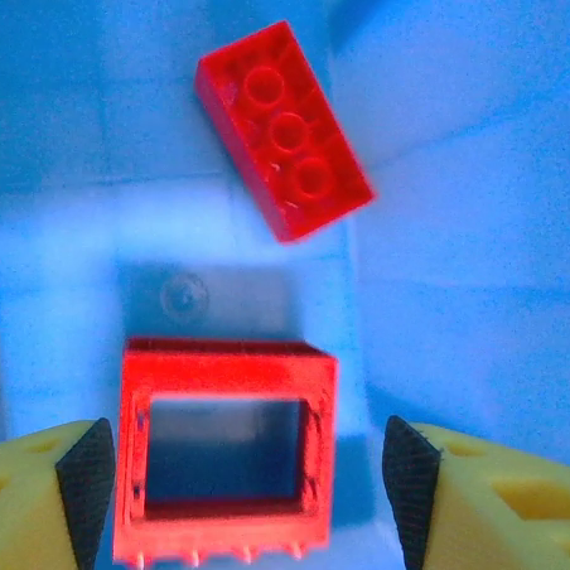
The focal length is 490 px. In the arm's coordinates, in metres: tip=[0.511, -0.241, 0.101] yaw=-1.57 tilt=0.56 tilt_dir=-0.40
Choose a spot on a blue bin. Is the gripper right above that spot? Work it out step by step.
Blue bin: at (46, 203)
Going straight down, the gripper lands at: (209, 391)
Error right in the image ≈ -0.050 m
Error up in the image ≈ 0.057 m
Image right, in the arm's axes = (cos(yaw), sin(yaw)) = (cos(-1.57), sin(-1.57)) = (0.001, -1.000)
Image up, in the arm's axes = (-sin(yaw), cos(yaw)) = (1.000, 0.001)
Move = error right * image right + error up * image up = -0.050 * (0.001, -1.000) + 0.057 * (1.000, 0.001) = (0.057, 0.050) m
Goal = tip + move = (0.511, -0.241) + (0.057, 0.050) = (0.568, -0.191) m
Distance to move = sqrt(0.057^2 + 0.050^2) = 0.076 m
Lined up (within 0.02 m)? 0.076 >= 0.02, so no
